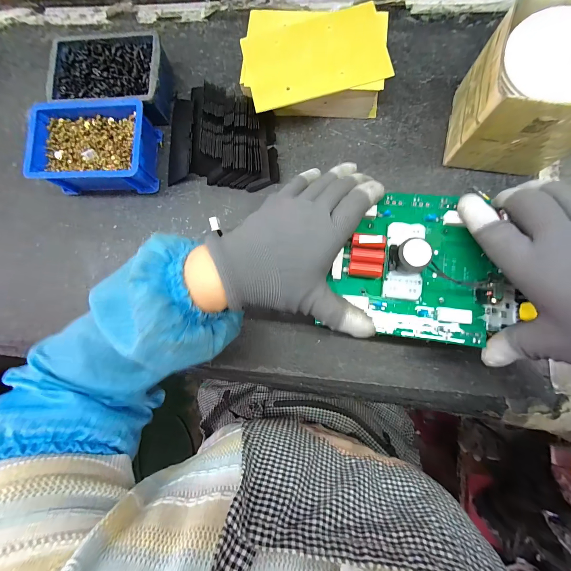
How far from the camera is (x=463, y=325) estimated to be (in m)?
0.221

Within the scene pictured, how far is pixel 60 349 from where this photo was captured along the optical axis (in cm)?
21.5

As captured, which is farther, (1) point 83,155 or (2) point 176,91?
(2) point 176,91

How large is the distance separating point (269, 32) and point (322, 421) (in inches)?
19.54

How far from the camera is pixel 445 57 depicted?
365 mm

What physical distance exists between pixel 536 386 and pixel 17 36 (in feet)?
2.831

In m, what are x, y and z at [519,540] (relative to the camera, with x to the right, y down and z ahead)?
(0.514, 0.559, 0.599)

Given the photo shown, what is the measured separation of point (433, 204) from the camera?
0.790 feet

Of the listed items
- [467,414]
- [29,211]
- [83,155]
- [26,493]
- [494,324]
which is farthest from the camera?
[29,211]

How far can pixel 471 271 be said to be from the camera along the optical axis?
0.744 feet

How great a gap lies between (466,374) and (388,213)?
0.212 meters

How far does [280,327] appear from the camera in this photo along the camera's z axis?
0.337 meters

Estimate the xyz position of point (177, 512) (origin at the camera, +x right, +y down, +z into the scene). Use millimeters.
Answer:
(-69, 144, 174)

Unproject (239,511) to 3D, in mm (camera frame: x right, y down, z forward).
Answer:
(-28, 135, 164)

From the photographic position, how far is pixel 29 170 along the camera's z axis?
331 mm

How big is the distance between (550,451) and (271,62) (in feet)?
2.851

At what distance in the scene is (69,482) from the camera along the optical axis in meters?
0.167

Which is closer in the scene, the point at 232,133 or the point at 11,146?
the point at 232,133

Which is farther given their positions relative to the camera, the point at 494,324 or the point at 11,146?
the point at 11,146

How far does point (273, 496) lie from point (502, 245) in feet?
0.774

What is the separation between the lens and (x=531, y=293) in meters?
0.180

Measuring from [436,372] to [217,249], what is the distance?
281 mm

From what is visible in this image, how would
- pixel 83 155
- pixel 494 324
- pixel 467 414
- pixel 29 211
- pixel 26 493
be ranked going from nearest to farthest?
pixel 26 493
pixel 494 324
pixel 467 414
pixel 83 155
pixel 29 211
